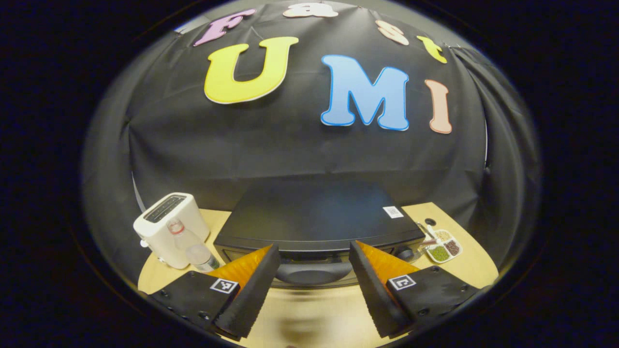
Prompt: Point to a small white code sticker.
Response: (x=392, y=211)

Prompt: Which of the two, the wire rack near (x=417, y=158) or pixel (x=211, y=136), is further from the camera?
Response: Not in view

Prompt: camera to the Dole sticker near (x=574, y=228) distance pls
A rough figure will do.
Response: Not visible

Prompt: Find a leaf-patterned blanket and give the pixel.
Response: Not found

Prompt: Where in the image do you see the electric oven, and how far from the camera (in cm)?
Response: (x=314, y=217), 25 centimeters

